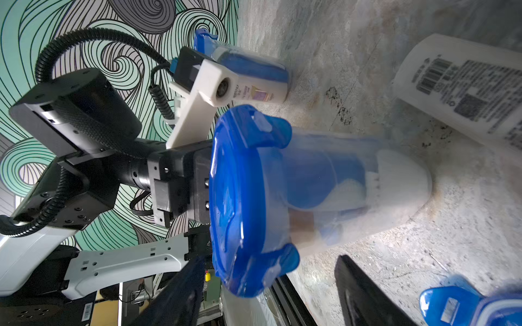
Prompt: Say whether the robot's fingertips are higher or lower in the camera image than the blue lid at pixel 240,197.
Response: lower

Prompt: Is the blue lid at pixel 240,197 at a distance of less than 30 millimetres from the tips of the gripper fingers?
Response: no

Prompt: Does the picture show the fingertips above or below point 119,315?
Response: above

